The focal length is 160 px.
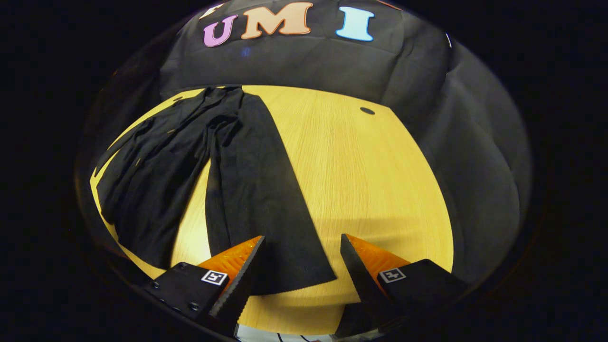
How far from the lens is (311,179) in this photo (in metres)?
0.224

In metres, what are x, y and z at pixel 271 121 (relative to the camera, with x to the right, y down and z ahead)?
(-0.065, -0.162, 0.321)

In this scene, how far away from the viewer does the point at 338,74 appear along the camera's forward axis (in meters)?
0.536

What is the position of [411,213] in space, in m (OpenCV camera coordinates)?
(0.176, 0.049, 0.203)

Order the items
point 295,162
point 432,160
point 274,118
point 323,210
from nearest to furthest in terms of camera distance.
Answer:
point 323,210, point 295,162, point 274,118, point 432,160

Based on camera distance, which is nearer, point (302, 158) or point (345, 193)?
point (345, 193)

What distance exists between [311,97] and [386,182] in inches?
17.32

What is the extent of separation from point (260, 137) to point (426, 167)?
1.243 feet

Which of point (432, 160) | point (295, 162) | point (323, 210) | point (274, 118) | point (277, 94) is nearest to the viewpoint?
point (323, 210)

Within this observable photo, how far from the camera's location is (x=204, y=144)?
25.7 cm

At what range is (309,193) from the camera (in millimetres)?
210

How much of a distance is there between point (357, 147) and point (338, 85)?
21.47 inches

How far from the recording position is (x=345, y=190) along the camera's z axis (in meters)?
0.215

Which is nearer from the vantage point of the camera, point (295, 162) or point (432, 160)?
point (295, 162)

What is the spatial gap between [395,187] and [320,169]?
13.2 centimetres

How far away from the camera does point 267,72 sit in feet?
1.936

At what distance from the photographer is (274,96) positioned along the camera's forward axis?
1.518 ft

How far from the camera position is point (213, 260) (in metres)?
0.090

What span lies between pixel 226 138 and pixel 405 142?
0.428 metres

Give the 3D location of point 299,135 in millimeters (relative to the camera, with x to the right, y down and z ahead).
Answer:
(-3, -112, 293)

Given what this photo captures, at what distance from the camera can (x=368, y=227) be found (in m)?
0.184

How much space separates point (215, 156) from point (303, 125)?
0.195 meters

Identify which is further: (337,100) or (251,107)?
(337,100)
